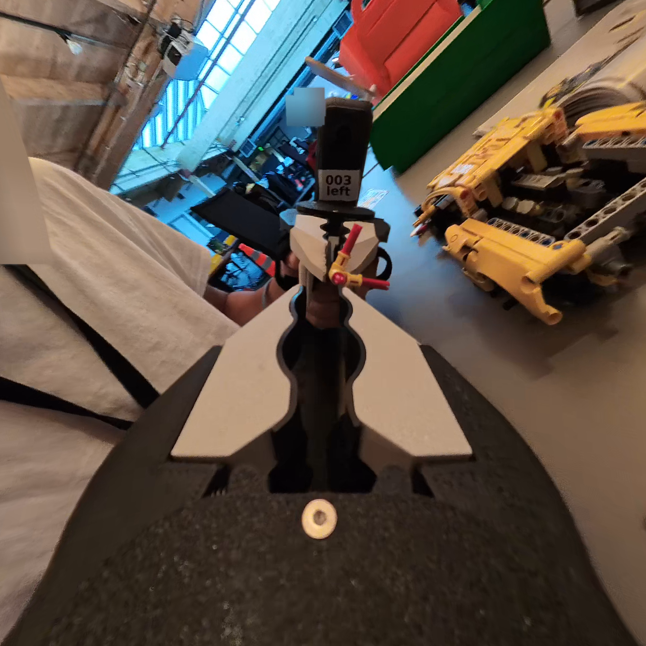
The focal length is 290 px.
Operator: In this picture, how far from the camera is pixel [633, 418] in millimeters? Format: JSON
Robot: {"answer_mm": 115}
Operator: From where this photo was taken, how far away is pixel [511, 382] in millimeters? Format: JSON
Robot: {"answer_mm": 158}
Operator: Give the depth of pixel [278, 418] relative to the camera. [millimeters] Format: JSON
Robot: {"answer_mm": 72}
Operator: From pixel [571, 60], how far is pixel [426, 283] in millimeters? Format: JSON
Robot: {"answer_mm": 344}
